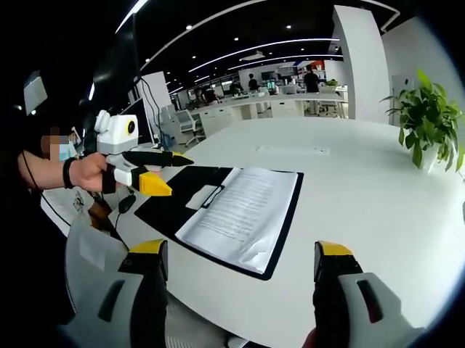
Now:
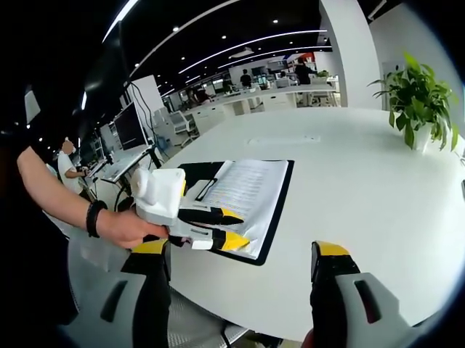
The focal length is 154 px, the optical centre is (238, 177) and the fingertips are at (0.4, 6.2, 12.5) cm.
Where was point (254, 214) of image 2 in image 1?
[262, 225]
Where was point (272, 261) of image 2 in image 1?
[278, 276]
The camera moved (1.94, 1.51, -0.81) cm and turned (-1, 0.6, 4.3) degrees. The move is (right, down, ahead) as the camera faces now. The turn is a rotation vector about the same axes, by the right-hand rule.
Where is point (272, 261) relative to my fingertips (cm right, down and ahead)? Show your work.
In image 1: (278, 276)
Lens distortion: too large to triangulate
Depth by eye ≈ 21.6 cm
Right of the camera ≈ 5.3 cm
Down from the camera ≈ 13.4 cm
Offset = (right, down, depth) - fingertips = (5.3, 13.4, 21.6) - (0.4, 6.2, 12.5) = (4.9, 7.2, 9.1) cm
Between the fingers? no
